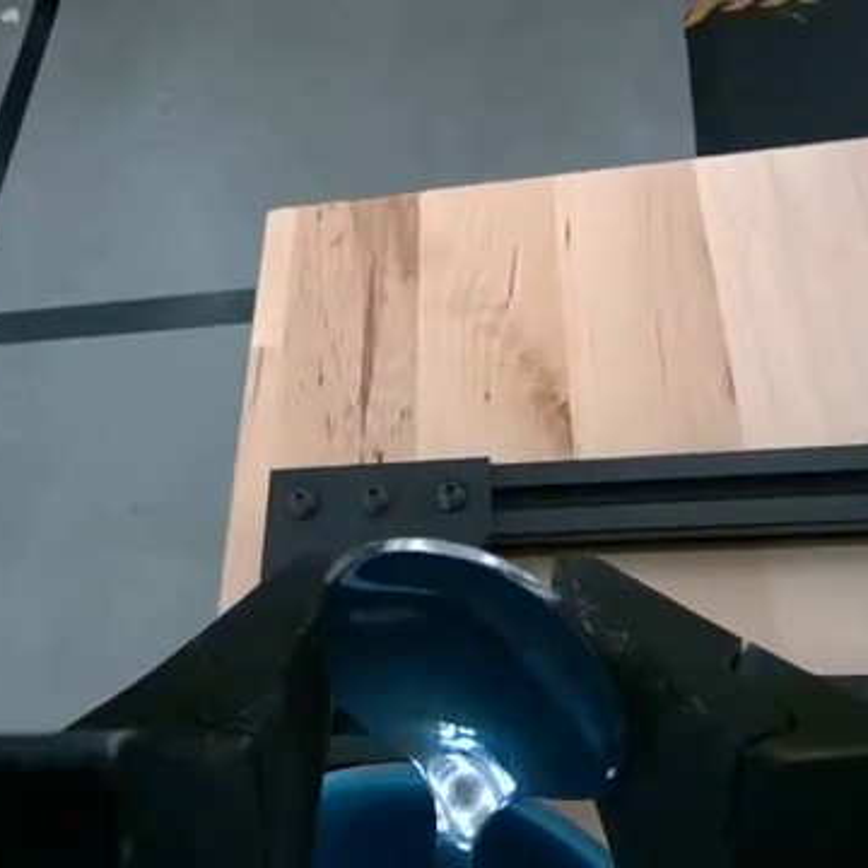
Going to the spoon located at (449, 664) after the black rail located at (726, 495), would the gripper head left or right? left
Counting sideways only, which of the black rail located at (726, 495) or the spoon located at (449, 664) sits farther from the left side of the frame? the black rail
